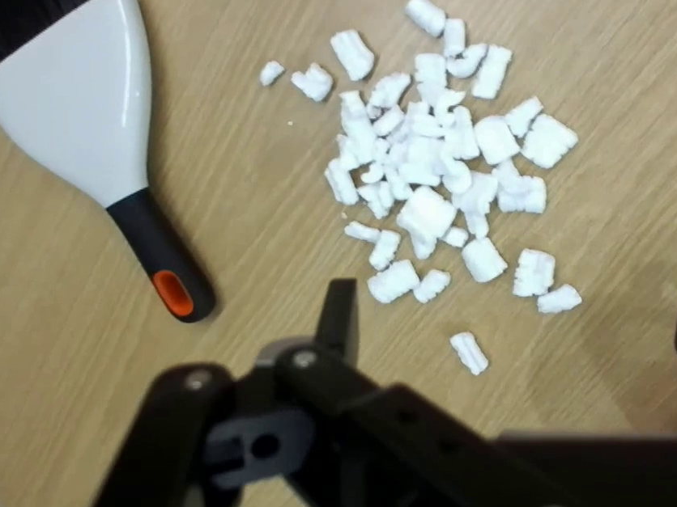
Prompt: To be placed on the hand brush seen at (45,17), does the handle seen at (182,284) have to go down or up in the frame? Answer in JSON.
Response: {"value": "up"}

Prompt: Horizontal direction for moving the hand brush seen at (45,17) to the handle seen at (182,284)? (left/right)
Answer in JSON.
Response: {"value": "right"}

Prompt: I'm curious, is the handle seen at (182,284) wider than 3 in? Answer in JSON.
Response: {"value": false}

